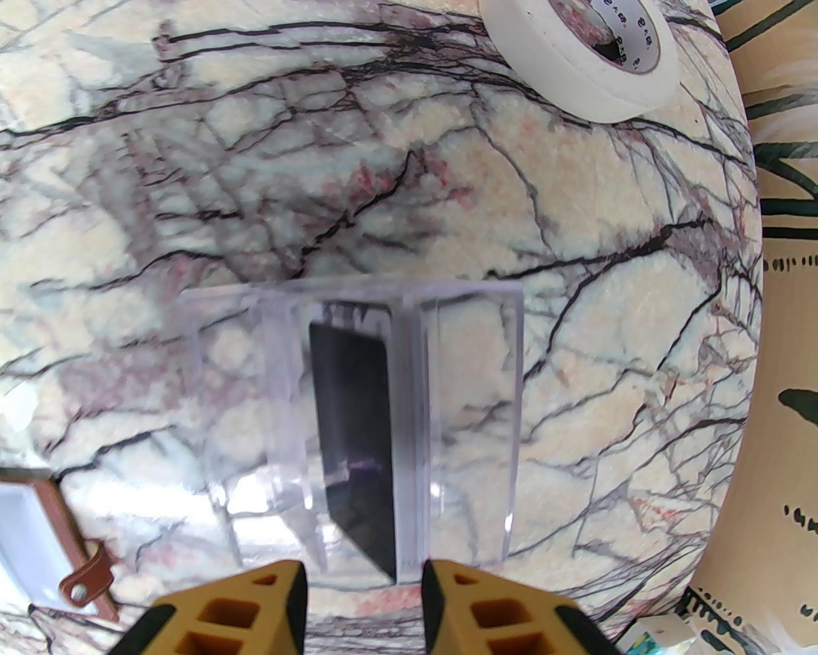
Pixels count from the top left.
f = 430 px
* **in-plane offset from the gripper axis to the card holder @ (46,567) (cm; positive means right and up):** -19.2, -11.3
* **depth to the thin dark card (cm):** 12.4
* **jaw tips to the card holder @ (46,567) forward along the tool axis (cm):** 2.2
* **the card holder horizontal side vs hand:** left
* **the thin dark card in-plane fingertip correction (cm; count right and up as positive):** -0.3, 1.5
